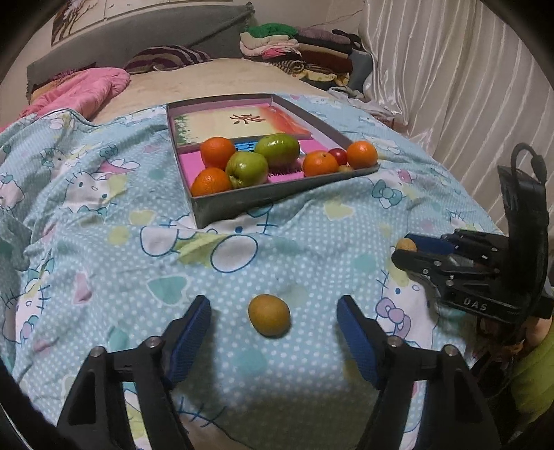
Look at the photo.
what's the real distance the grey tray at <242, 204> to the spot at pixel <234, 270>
The Euclidean distance from the grey tray at <242, 204> to the spot at pixel <234, 270> measures 5.7 centimeters.
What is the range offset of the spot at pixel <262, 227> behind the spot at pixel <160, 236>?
From the camera, the spot at pixel <262, 227> is more distant than the spot at pixel <160, 236> by 4.7 centimeters.
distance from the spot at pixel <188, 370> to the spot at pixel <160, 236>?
The vector from the spot at pixel <188, 370> to the spot at pixel <160, 236> has a length of 10.0 centimeters.
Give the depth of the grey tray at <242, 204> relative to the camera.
The estimated depth of the grey tray at <242, 204> from the camera is 17.4 centimeters.
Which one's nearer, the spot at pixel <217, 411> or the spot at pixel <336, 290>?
Of the spot at pixel <217, 411> and the spot at pixel <336, 290>, the lower depth value goes to the spot at pixel <217, 411>.
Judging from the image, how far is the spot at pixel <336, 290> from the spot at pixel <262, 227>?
Between the spot at pixel <336, 290> and the spot at pixel <262, 227>, the distance is 8.3 centimeters.
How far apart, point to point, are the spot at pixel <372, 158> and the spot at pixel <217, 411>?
The spot at pixel <372, 158> and the spot at pixel <217, 411> are 27.5 centimeters apart.
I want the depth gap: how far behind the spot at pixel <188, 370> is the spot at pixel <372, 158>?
The spot at pixel <372, 158> is more remote from the camera than the spot at pixel <188, 370> by 14.4 centimeters.
